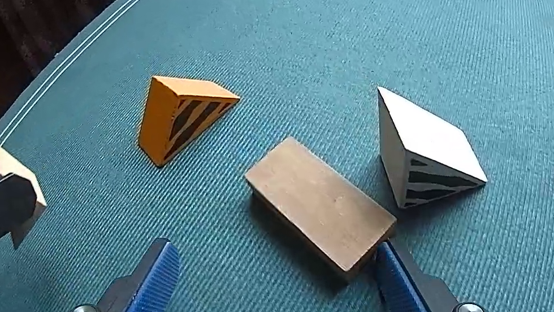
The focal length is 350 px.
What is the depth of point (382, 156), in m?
0.138
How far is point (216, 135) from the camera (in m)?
0.181
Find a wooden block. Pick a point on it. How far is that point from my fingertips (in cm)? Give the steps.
Where the fingertips would meet: at (282, 246), depth ≈ 12.9 cm
Wooden block: at (332, 213), depth ≈ 12.4 cm
Forward = object depth − fingertip depth = 12.4 − 12.9 = -0.5 cm
Right of the fingertips ≈ 1.8 cm
Down from the fingertips ≈ -1.4 cm
Straight-line distance = √(forward² + right² + down²) = √((-0.5)² + 1.8² + (-1.4)²) = 2.3 cm
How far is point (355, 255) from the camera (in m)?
0.113
